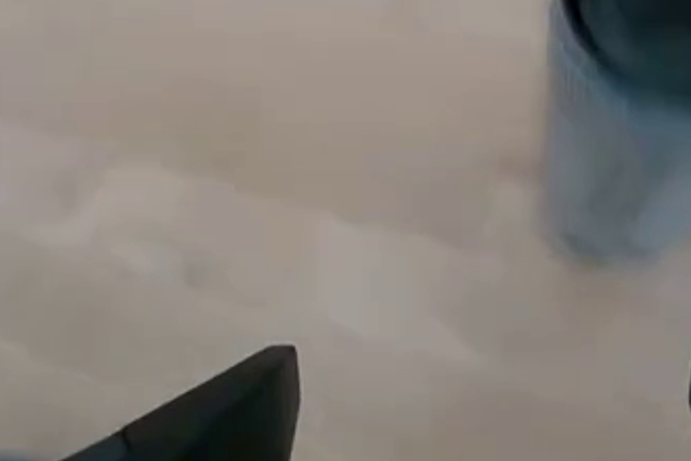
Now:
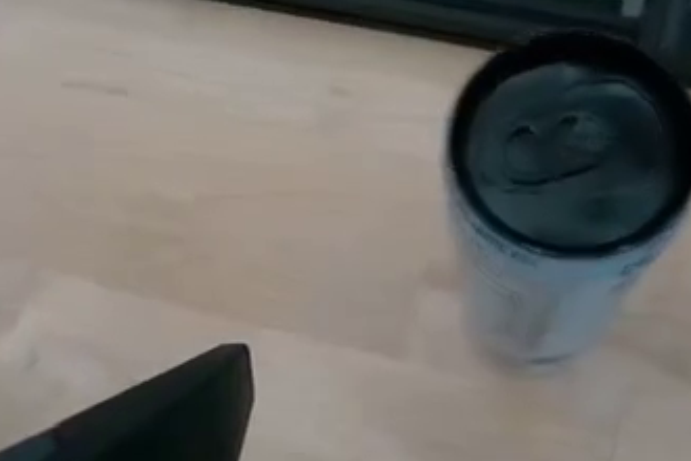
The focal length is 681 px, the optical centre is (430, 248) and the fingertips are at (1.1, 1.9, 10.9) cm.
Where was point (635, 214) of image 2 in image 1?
out of view
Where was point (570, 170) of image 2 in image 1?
out of view
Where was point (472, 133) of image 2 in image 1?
out of view
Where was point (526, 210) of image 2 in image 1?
[648, 56]
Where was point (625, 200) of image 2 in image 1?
out of view
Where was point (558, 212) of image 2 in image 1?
[682, 59]
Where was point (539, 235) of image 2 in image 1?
[661, 81]
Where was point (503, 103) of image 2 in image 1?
out of view
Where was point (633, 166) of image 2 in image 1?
out of view
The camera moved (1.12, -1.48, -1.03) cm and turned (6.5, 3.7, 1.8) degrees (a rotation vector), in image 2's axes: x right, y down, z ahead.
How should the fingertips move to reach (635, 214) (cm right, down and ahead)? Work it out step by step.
Match in image 1: out of view, so can't triangulate
Depth ≈ 14.3 cm
Right of the camera = (x − centre x) × depth ÷ focal length = (635 − 430) × 14.3 ÷ 681 = 4.3 cm
Down from the camera = (y − centre y) × depth ÷ focal length = (214 − 248) × 14.3 ÷ 681 = -0.7 cm
From the fingertips = (right, down, depth) − fingertips = (4.3, -0.7, 14.3) − (1.1, 1.9, 10.9) = (3.2, -2.6, 3.4) cm
Between the fingers? no
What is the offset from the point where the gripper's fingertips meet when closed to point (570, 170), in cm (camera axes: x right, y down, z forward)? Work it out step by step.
Match in image 1: out of view, so can't triangulate
Depth ≈ 14.7 cm
Right of the camera = (x − centre x) × depth ÷ focal length = (570 − 430) × 14.7 ÷ 681 = 3.0 cm
Down from the camera = (y − centre y) × depth ÷ focal length = (170 − 248) × 14.7 ÷ 681 = -1.7 cm
From the fingertips = (right, down, depth) − fingertips = (3.0, -1.7, 14.7) − (1.1, 1.9, 10.9) = (1.9, -3.6, 3.8) cm
Between the fingers? no
